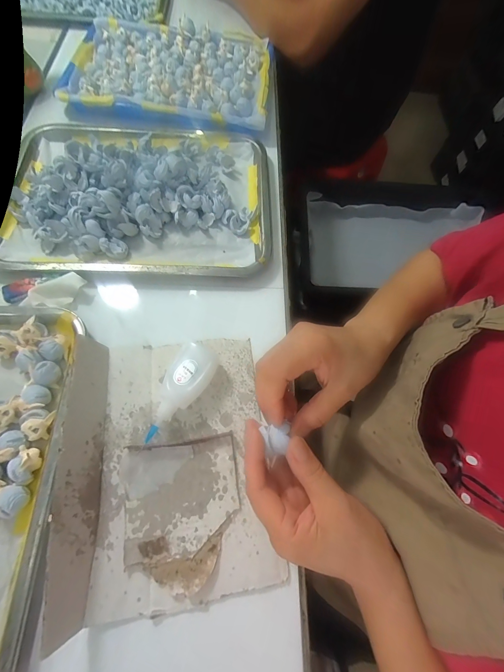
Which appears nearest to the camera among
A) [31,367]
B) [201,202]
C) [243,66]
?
[31,367]

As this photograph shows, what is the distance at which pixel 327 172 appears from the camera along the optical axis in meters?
0.84

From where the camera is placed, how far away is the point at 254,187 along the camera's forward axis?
43.2 cm

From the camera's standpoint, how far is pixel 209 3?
2.111ft

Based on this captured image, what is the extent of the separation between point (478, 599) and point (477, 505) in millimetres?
48

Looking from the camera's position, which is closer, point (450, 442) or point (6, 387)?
point (450, 442)

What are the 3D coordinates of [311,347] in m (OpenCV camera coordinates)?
(0.044, 0.009, 0.221)

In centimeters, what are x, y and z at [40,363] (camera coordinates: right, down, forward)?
(-20.9, 2.7, 29.2)

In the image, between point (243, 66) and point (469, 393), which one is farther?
point (243, 66)

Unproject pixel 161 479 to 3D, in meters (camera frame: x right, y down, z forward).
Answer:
(-0.085, 0.135, 0.277)

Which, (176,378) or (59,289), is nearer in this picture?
(176,378)

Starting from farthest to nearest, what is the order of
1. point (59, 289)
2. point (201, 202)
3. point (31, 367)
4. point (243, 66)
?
1. point (243, 66)
2. point (201, 202)
3. point (59, 289)
4. point (31, 367)

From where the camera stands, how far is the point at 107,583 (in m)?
0.24

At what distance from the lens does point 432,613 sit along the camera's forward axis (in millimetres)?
188

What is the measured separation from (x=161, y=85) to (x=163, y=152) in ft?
0.60

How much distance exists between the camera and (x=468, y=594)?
0.549 feet

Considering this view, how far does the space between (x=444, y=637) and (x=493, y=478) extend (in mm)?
102

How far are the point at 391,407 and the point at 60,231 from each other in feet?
1.35

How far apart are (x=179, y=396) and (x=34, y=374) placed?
14.5 cm

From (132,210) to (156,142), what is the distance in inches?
6.13

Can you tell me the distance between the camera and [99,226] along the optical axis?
1.189ft

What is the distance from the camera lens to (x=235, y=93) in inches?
19.20

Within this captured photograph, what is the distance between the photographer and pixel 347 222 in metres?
0.78
